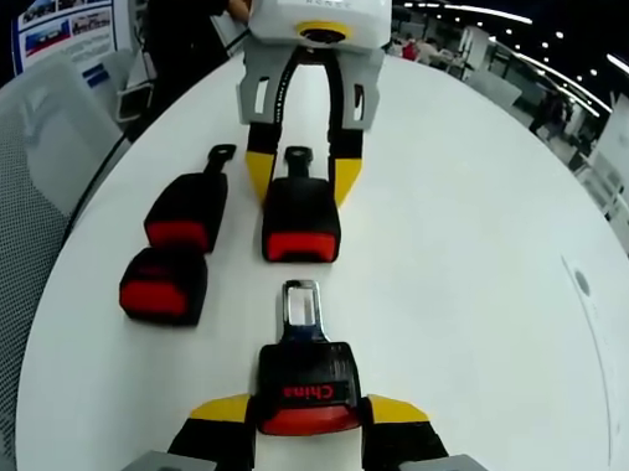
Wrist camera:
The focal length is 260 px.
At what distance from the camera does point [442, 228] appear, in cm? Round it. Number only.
24
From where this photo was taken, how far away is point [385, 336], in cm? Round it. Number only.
16
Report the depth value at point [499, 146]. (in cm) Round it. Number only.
47
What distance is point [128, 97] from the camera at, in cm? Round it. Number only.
124
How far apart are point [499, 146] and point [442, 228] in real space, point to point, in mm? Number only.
431
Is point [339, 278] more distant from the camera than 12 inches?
No.
